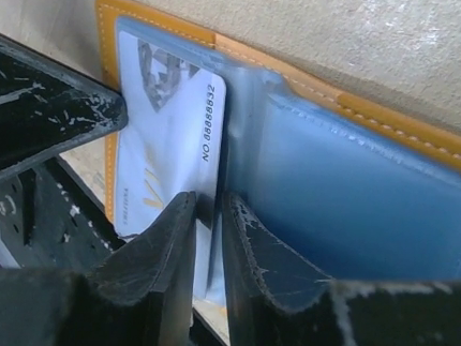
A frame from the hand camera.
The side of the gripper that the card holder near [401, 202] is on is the right.
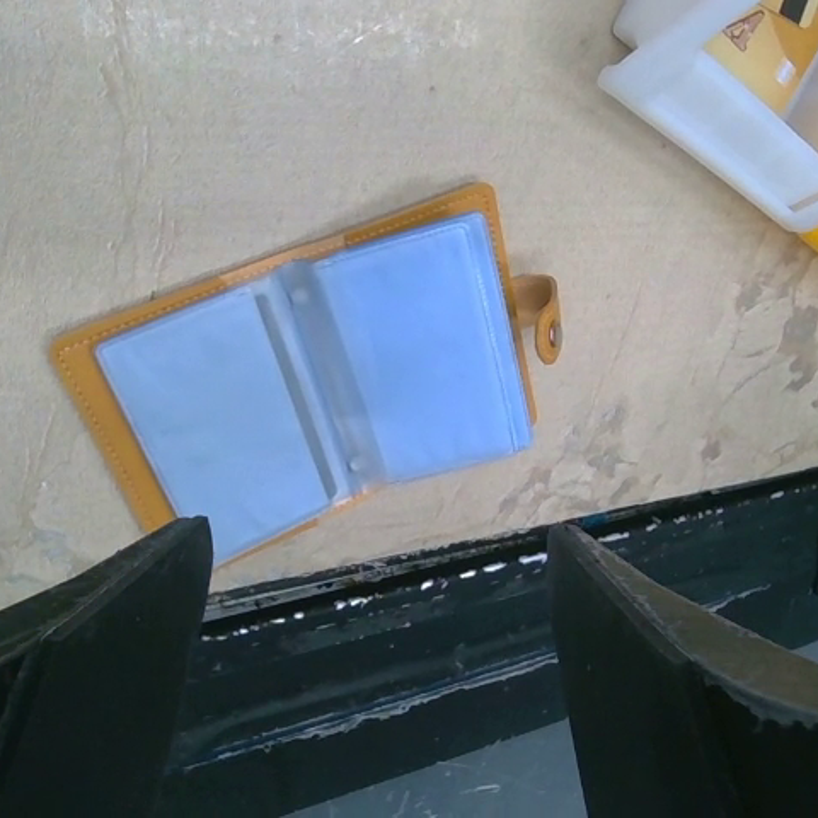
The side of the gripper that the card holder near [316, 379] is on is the left.
